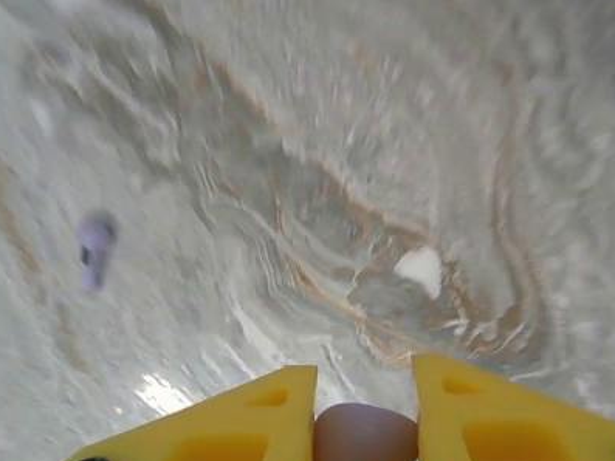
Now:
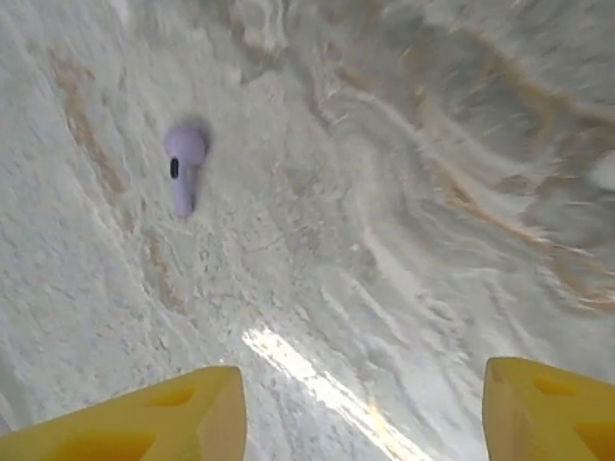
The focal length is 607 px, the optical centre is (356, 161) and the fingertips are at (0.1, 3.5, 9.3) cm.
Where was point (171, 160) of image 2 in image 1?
[81, 247]
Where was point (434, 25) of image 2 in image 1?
[290, 154]
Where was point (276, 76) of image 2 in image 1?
[170, 184]
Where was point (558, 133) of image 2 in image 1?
[373, 238]
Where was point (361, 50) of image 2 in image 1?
[236, 169]
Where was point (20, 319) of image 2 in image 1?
out of view
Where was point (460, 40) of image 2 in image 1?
[308, 167]
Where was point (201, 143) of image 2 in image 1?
[107, 234]
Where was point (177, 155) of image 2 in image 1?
[86, 243]
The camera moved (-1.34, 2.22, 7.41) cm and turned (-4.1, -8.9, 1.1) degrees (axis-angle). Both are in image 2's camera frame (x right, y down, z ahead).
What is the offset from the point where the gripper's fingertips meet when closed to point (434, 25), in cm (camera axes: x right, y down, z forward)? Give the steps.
Match in image 1: (290, 154)
Lens distortion: small
Without the rotation = (290, 154) rotated by (4.1, 8.9, -1.1) degrees = (384, 111)
Shift in y = 111 − 25 = 86 px
Pixels from centre = 111 − 161 = -50 px
Depth = (focal length × move down − pixels from centre × move ahead) / shift = (607 × 2.22 − (-50) × 7.41) / 86 = (1347.54 − (-370.5)) / 86 = 1718.04 / 86 = 20.0 cm
Right of the camera = (x − centre x) × depth / focal length = (434 − 356) × 20.0 / 607 = 2.6 cm
Down from the camera = (y − centre y) × depth / focal length = (25 − 161) × 20.0 / 607 = -4.5 cm
From the fingertips = (right, down, depth) − fingertips = (2.6, -4.5, 20.0) − (0.1, 3.5, 9.3) = (2.5, -8.0, 10.7) cm
Between the fingers? no
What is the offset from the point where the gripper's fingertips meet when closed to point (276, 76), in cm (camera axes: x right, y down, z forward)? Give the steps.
Match in image 1: (170, 184)
Lens distortion: small
Without the rotation = (170, 184) rotated by (4.1, 8.9, -1.1) degrees = (269, 143)
Shift in y = 143 − 76 = 67 px
Pixels from centre = 143 − 161 = -18 px
Depth = (focal length × move down − pixels from centre × move ahead) / shift = (607 × 2.22 − (-18) × 7.41) / 67 = (1347.54 − (-133.38)) / 67 = 1480.92 / 67 = 22.1 cm
Right of the camera = (x − centre x) × depth / focal length = (276 − 356) × 22.1 / 607 = -2.9 cm
Down from the camera = (y − centre y) × depth / focal length = (76 − 161) × 22.1 / 607 = -3.1 cm
From the fingertips = (right, down, depth) − fingertips = (-2.9, -3.1, 22.1) − (0.1, 3.5, 9.3) = (-3.0, -6.6, 12.8) cm
Between the fingers? no
